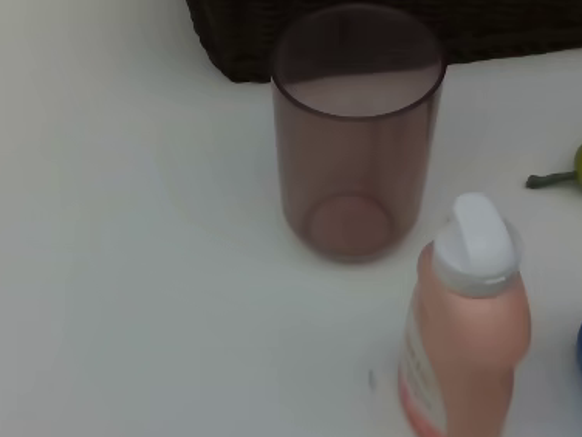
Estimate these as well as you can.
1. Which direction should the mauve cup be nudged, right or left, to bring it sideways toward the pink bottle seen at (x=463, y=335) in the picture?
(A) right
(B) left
(A)
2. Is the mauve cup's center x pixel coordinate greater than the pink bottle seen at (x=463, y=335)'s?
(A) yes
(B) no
(B)
